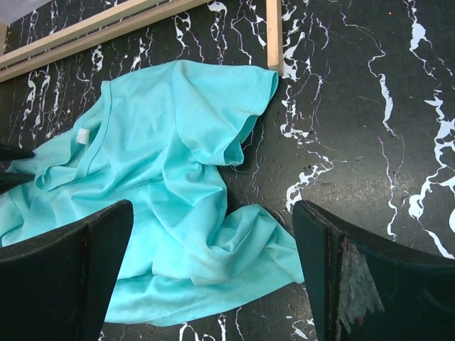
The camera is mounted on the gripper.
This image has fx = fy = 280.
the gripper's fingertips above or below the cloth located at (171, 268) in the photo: above
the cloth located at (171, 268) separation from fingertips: 6.0 inches
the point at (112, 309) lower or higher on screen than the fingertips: lower
